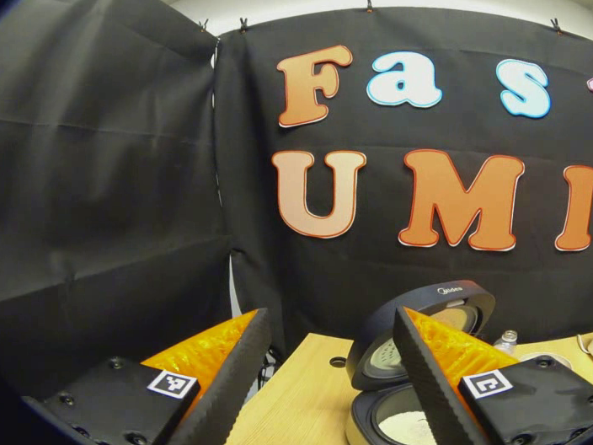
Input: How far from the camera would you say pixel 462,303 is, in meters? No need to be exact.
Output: About 0.28 meters.
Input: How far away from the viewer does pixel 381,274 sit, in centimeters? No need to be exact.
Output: It's roughly 80 centimeters from the lens.
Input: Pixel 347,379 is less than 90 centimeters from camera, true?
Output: yep
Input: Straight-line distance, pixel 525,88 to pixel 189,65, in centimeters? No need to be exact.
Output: ~118 centimeters
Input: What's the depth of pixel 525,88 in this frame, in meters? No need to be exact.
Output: About 0.49 meters.
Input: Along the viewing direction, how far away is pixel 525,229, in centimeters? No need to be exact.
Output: 57 centimeters, roughly.
